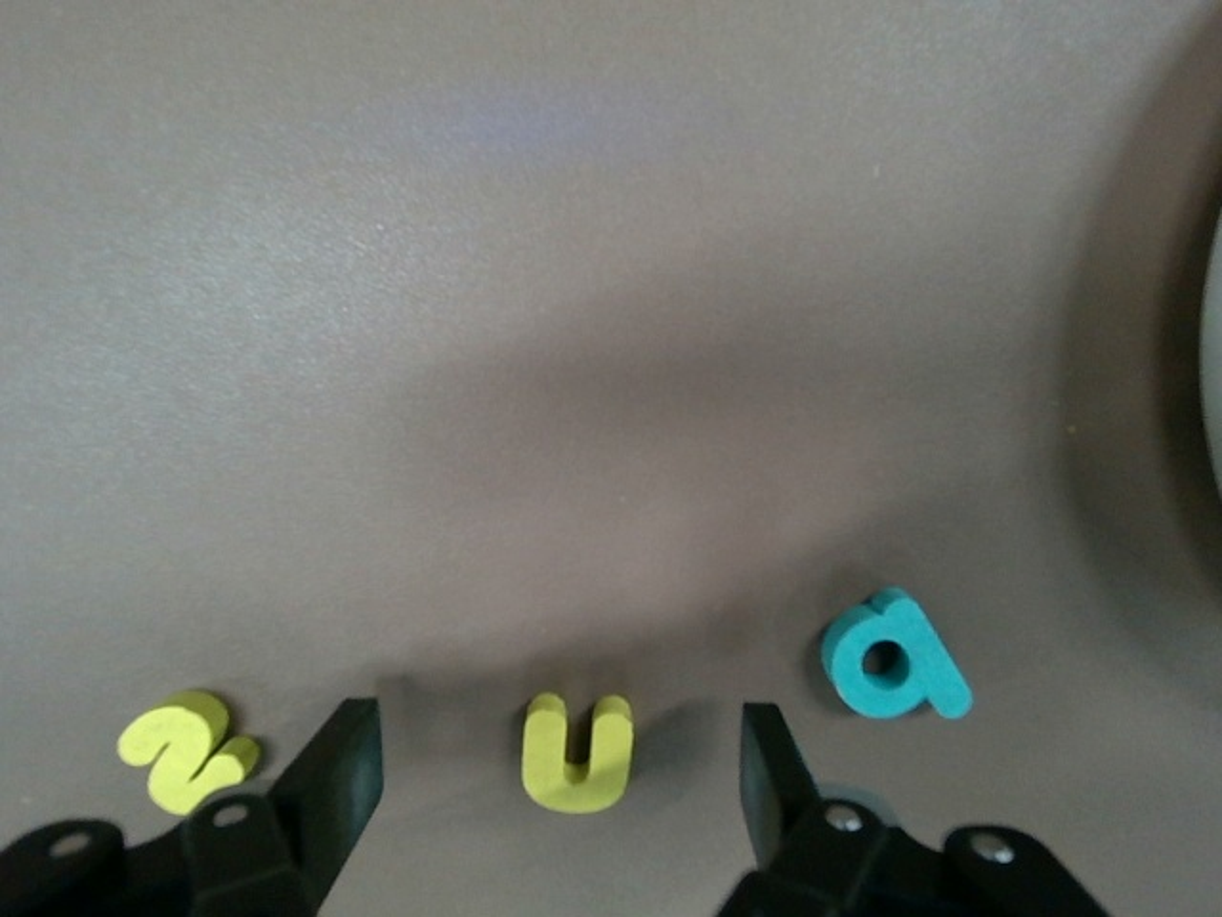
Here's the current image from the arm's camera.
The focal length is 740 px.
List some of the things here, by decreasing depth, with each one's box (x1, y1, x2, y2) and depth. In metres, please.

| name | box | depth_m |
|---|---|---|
| blue letter a | [821, 586, 972, 718] | 0.158 |
| yellow letter u | [521, 693, 634, 814] | 0.157 |

